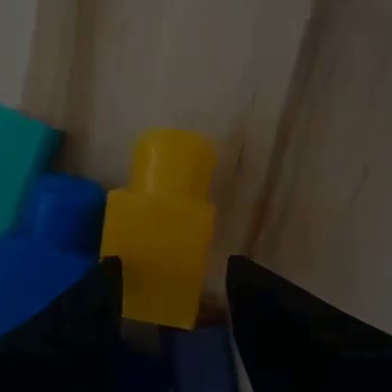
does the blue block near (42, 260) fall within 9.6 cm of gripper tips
yes

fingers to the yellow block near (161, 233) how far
14 mm

